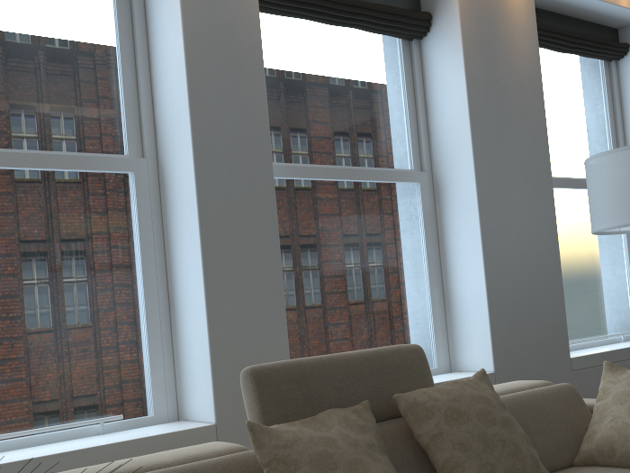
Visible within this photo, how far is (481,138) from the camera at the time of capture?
4480 millimetres

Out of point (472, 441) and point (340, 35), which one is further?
point (340, 35)

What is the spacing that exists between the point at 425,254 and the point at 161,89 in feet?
5.93

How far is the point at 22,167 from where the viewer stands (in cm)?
327

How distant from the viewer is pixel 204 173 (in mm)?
3392

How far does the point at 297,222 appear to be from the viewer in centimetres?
406

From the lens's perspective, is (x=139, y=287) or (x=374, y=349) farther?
(x=139, y=287)

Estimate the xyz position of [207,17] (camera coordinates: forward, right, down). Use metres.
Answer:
(3.50, -0.46, -0.94)

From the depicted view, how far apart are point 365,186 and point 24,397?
81.7 inches

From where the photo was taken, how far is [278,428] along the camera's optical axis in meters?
2.42

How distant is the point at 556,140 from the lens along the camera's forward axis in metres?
5.53

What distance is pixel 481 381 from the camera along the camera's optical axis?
2991mm

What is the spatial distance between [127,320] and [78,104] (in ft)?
3.12

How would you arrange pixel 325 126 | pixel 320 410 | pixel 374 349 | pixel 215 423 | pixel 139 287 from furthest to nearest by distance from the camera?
1. pixel 325 126
2. pixel 139 287
3. pixel 215 423
4. pixel 374 349
5. pixel 320 410

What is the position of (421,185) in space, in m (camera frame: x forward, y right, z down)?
(4.62, 0.62, -0.30)

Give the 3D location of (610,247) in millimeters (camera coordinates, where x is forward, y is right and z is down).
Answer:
(5710, 2139, 78)

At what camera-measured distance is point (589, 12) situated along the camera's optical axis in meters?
5.59

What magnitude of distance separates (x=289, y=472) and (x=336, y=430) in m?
0.26

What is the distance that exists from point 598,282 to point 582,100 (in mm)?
1324

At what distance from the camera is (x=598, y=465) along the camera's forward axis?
3.06 m

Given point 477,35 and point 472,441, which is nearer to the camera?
point 472,441

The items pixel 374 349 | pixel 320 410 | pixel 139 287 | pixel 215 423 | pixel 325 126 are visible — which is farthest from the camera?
pixel 325 126

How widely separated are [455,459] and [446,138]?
2369 mm
